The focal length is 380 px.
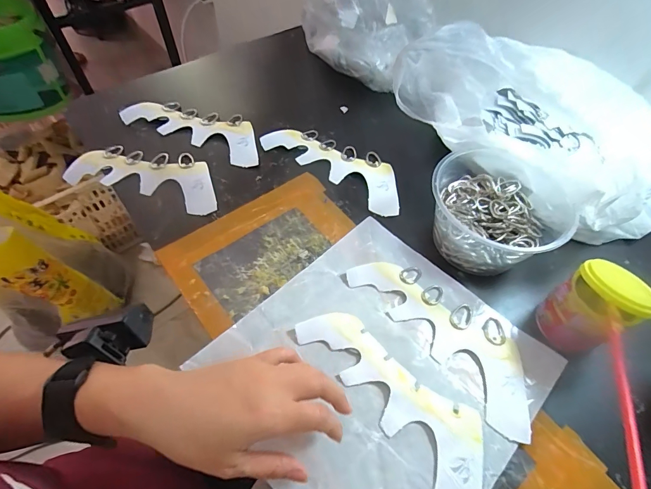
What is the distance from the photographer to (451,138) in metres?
0.459

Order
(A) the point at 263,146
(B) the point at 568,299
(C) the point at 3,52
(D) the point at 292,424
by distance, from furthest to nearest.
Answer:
1. (C) the point at 3,52
2. (A) the point at 263,146
3. (B) the point at 568,299
4. (D) the point at 292,424

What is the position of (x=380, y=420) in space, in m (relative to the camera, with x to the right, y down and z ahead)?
(0.049, 0.157, 0.336)

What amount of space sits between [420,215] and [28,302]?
41.02 inches

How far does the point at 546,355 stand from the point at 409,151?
32.8 centimetres

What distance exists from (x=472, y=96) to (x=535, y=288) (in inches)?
10.03

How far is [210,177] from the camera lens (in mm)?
499

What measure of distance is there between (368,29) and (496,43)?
206mm

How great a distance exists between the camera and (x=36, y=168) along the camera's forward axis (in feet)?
4.487

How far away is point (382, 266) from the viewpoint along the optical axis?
1.401ft

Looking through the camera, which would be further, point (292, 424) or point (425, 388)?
point (425, 388)

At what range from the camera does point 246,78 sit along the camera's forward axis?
2.295ft

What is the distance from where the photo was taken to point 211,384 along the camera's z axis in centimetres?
26.6

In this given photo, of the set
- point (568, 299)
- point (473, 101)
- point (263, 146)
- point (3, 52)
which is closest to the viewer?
point (568, 299)

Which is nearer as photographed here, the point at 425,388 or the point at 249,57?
the point at 425,388

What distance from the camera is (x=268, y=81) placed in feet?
2.322

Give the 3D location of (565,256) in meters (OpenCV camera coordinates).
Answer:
(0.291, 0.014, 0.457)

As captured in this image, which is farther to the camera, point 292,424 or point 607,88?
point 607,88

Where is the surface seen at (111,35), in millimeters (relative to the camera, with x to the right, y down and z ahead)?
(-1225, -1196, 2154)

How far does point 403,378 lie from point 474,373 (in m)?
0.072

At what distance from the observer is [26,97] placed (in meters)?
1.180

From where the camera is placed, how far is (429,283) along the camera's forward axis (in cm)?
41.9

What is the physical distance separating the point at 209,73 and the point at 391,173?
399 mm
